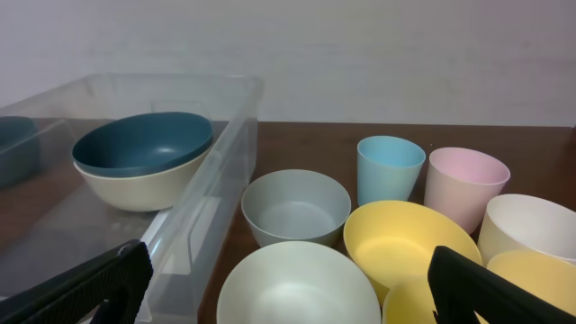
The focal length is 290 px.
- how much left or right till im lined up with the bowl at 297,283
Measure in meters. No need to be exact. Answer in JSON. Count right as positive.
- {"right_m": 0.01}
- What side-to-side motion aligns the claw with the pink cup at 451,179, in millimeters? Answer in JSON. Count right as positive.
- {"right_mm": 170}
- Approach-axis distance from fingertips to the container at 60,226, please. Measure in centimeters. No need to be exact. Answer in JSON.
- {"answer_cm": 22}
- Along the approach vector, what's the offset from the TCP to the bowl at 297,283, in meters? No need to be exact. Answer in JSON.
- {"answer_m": 0.13}
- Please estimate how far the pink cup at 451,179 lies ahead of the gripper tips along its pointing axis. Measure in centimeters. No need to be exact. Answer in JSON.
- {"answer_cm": 19}
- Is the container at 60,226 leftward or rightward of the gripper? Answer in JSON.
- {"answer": "left"}
